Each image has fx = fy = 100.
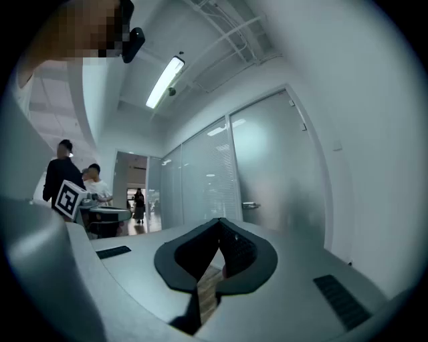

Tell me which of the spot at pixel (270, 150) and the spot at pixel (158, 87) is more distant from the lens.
That would be the spot at pixel (158, 87).
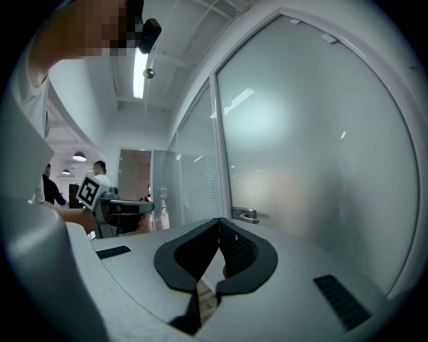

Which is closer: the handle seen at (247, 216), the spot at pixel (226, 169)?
The handle seen at (247, 216).
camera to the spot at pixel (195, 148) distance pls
Roughly 1.0 meters.
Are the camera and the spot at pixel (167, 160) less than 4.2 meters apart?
yes
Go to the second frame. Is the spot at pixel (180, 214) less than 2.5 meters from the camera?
yes
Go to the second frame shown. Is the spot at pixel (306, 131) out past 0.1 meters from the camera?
yes
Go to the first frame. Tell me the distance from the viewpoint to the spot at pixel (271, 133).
The depth is 1.0 meters.
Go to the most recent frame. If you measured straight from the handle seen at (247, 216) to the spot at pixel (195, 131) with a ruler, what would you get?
roughly 0.9 meters
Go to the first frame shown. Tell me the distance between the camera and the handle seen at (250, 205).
1.1 meters.
